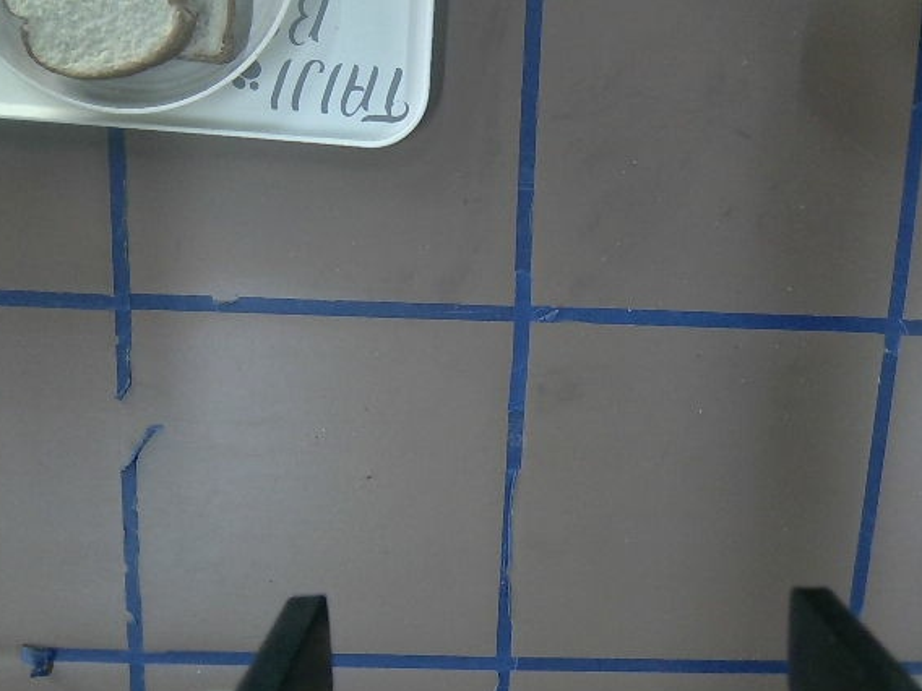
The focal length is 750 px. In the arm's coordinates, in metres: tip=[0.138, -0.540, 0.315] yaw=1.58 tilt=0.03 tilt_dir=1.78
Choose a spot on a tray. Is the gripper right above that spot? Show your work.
Tray: pixel (353, 36)
Where the gripper would land: (502, 375)
Gap right in the image ≈ -0.081 m
Gap up in the image ≈ 0.204 m
Image right, in the arm's axes = (cos(yaw), sin(yaw)) = (cos(1.58), sin(1.58)) = (-0.009, 1.000)
Image up, in the arm's axes = (-sin(yaw), cos(yaw)) = (-1.000, -0.009)
Move = gap right × image right + gap up × image up = -0.081 × (-0.009, 1.000) + 0.204 × (-1.000, -0.009) = (-0.203, -0.083) m
Goal = tip + move = (0.138, -0.540) + (-0.203, -0.083) = (-0.065, -0.623) m
Length of the move = √((-0.203)² + (-0.083)²) = 0.219 m
Lined up (within 0.02 m)? 0.219 ≥ 0.02, so no
